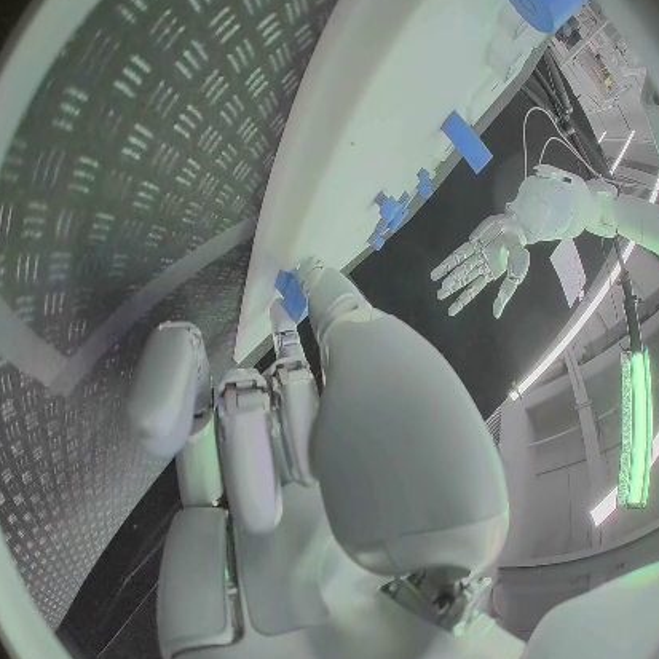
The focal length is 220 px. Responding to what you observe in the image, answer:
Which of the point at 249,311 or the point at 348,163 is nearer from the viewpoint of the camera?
the point at 348,163

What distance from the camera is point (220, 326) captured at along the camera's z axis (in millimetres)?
121

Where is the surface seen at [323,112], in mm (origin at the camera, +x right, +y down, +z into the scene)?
(-3, -52, 52)

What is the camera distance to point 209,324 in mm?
107

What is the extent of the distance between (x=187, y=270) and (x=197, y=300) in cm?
1.9

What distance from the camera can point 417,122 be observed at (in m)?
0.083

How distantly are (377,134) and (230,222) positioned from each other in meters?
0.061

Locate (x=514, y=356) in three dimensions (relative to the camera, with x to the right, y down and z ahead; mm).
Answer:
(1079, 112, 964)

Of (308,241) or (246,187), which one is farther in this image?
(308,241)

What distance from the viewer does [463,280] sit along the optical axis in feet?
1.181

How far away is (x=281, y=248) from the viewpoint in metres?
0.090

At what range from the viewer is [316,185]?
0.069m

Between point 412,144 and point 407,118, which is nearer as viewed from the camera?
point 407,118

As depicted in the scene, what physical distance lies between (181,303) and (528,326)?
4.675 ft

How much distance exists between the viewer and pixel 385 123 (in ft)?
0.215

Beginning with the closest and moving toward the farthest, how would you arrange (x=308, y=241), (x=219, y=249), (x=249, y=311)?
(x=219, y=249), (x=308, y=241), (x=249, y=311)

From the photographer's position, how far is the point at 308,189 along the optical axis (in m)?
0.070

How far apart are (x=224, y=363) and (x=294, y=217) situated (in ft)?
0.412

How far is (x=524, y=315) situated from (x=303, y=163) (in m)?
1.346

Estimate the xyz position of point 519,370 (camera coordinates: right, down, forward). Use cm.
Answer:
(115.3, 18.7, 98.1)

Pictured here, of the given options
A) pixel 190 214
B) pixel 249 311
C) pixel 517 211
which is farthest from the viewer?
pixel 517 211

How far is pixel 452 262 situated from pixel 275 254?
375 millimetres

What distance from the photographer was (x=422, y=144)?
4.61 inches
